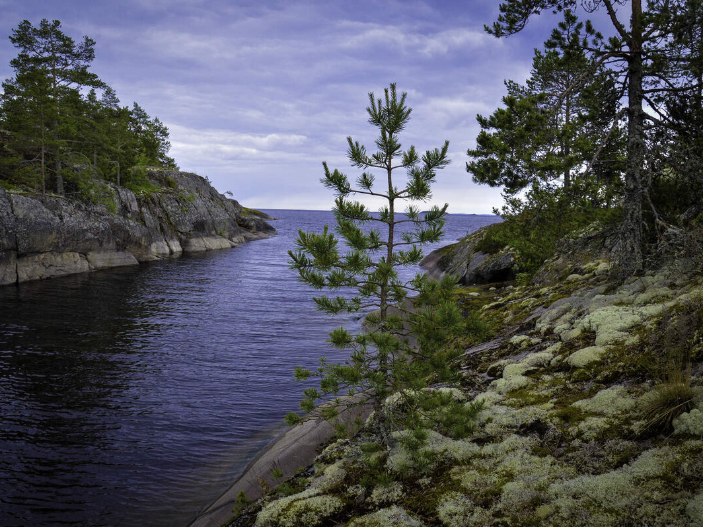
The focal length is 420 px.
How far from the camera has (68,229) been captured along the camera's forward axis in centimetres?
3893

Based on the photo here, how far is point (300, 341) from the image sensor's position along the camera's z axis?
23.2 meters

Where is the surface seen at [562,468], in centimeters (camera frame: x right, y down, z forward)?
(300, 293, 606)

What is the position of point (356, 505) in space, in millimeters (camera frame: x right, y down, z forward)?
(74, 3991, 6864)

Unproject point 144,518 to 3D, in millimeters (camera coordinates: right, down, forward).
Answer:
(-4742, 5837, 9329)

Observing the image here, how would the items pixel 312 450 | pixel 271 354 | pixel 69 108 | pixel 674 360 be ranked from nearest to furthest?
pixel 674 360 < pixel 312 450 < pixel 271 354 < pixel 69 108

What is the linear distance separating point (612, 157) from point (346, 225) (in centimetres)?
1164

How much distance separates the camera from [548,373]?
9747mm

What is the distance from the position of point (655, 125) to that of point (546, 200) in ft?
12.4

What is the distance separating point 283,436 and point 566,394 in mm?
8210

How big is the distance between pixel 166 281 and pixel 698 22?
3935cm

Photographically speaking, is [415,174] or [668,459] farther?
[415,174]

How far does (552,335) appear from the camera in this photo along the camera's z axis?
11.8m

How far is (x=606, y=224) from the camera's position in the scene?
1380cm

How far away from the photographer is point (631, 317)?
32.4 ft

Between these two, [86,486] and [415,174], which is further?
[86,486]

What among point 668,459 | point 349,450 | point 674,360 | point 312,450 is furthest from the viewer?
point 312,450

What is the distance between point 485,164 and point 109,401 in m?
16.1

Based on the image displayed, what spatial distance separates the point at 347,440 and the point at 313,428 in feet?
9.54

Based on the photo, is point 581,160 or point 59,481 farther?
point 581,160

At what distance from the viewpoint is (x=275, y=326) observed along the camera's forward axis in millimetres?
26173

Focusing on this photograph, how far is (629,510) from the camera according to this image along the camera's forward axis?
4782 mm

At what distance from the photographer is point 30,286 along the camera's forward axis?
32.5 meters
